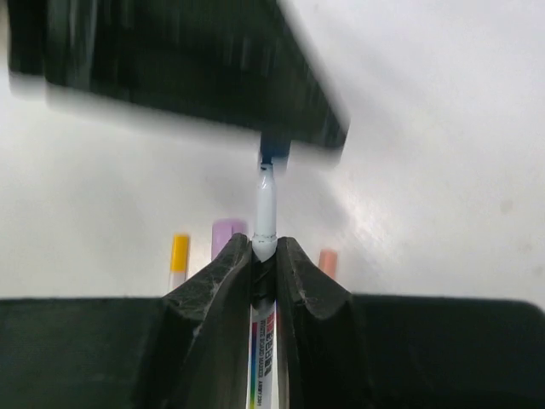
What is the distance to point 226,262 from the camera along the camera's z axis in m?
0.106

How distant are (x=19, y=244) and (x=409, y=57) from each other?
384mm

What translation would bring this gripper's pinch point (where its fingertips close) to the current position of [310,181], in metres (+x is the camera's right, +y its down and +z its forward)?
(0.034, -0.035, 0.113)

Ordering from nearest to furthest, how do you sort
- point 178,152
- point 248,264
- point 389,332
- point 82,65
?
point 389,332
point 82,65
point 248,264
point 178,152

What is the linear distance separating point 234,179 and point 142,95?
0.626 ft

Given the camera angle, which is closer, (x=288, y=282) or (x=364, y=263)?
(x=288, y=282)

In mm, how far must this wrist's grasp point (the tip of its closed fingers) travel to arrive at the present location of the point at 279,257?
34

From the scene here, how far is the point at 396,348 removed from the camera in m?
0.030

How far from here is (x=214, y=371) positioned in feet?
0.192

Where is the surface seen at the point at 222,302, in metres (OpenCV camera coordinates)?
(-0.010, 0.022, 0.073)

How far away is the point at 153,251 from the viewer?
0.924 feet

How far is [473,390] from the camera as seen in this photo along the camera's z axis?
0.028 m

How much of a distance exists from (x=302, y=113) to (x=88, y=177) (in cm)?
27.3

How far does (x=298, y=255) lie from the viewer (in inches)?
4.50

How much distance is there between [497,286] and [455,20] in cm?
20.3

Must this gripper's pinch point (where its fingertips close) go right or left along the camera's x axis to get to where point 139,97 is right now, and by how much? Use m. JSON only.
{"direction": "left", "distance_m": 0.031}

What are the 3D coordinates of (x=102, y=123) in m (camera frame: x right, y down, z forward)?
(-0.160, -0.074, 0.316)

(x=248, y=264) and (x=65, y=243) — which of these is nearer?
(x=248, y=264)

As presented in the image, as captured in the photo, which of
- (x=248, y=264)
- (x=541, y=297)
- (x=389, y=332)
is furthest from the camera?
(x=541, y=297)

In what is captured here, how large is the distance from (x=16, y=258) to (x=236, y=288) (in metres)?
0.323

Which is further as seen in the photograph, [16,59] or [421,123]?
[421,123]

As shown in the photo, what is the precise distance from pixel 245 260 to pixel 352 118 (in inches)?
7.50

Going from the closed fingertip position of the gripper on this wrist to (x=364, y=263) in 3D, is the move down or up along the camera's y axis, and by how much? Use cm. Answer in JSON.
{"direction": "down", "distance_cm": 2.6}

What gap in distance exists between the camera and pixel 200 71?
0.092m

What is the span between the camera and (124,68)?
0.086 meters

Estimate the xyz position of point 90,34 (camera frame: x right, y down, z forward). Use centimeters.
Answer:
(-4.1, -3.8, 7.5)

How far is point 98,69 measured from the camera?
0.078m
